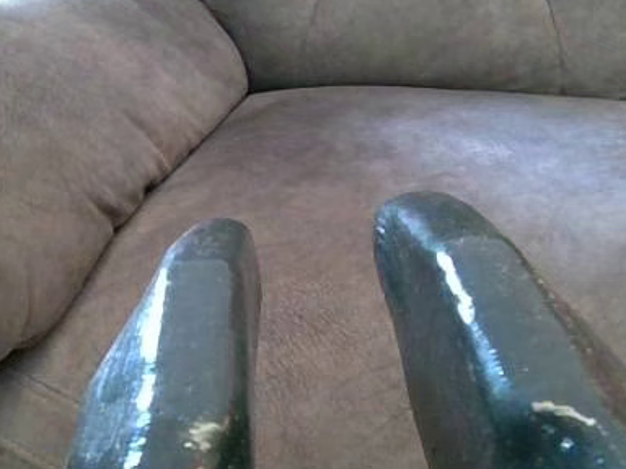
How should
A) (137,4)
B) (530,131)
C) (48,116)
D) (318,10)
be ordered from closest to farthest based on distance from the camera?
(48,116) → (530,131) → (137,4) → (318,10)

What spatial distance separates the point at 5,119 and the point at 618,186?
40.1 centimetres

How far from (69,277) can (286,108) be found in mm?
328

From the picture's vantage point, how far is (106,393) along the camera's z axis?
60mm

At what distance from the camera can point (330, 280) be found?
38.6 centimetres

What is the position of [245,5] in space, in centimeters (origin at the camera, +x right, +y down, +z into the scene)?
(-7.5, -24.7, 70.9)

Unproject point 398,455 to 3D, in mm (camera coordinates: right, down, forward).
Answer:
(43, 112, 333)

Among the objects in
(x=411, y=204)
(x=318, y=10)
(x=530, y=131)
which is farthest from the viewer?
(x=318, y=10)

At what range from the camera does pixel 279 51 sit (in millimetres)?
722

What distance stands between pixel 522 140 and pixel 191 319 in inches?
19.99

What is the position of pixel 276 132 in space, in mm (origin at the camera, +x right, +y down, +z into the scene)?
(-33, -88, 565)

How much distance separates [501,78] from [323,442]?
1.637 feet

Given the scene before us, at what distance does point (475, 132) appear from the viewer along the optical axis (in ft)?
1.794

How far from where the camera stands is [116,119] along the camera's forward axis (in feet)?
1.504

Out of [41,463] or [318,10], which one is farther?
[318,10]

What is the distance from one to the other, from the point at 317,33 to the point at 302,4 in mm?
34

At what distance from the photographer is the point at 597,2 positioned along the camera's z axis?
0.702m

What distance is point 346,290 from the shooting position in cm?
38.1

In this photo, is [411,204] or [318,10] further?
[318,10]

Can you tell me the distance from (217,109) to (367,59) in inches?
7.20

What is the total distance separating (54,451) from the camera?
13.59 inches

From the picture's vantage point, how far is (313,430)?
1.106ft
